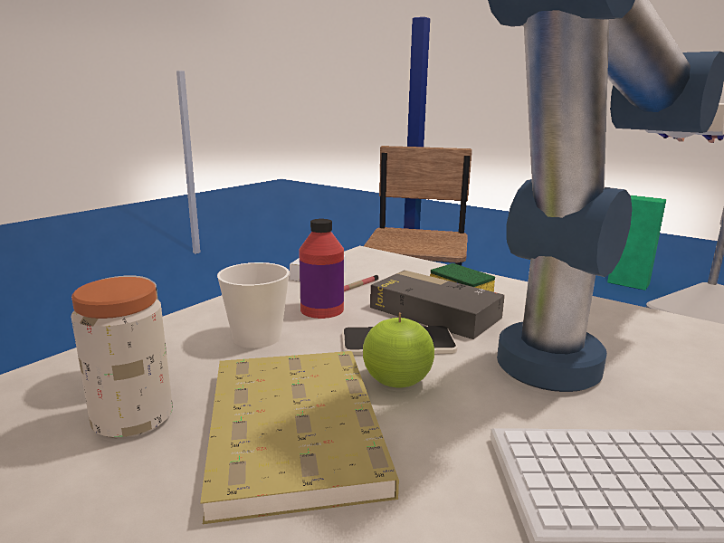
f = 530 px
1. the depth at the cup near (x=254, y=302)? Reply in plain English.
The cup near (x=254, y=302) sits about 25.0 in away.
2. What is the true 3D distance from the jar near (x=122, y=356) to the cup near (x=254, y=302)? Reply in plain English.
I'd say 7.7 in.
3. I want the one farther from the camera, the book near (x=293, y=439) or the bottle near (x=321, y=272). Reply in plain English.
The bottle, I'd say.
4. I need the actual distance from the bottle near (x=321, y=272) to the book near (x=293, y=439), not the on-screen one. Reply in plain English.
~12.2 in
